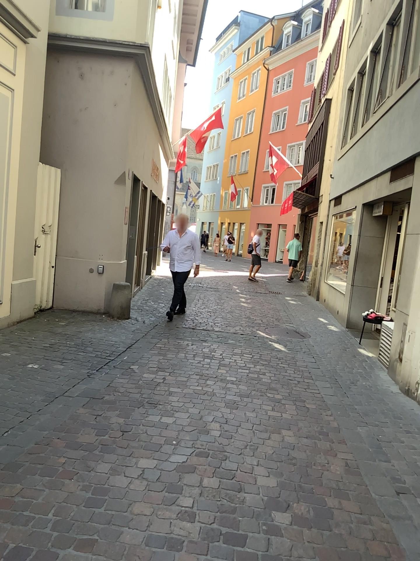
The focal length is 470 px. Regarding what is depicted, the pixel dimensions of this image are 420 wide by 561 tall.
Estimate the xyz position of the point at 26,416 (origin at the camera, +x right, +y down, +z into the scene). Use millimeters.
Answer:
(-1330, 989, 3359)

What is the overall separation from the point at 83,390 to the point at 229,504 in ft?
6.36

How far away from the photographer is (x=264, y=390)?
4453 mm

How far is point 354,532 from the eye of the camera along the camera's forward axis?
92.7 inches

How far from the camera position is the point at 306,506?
2527 millimetres

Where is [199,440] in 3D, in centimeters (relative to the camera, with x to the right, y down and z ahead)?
(-8, 110, 318)

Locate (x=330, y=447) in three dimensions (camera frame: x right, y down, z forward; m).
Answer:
(0.86, 1.20, 3.35)

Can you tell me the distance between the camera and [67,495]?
7.88ft

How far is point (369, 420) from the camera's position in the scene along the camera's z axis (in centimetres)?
397

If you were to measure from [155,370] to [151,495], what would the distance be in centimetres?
226

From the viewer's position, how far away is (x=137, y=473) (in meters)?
2.67

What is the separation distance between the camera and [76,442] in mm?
2996

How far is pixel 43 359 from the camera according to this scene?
4.67 metres

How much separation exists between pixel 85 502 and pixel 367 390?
131 inches

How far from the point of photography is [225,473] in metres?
2.77
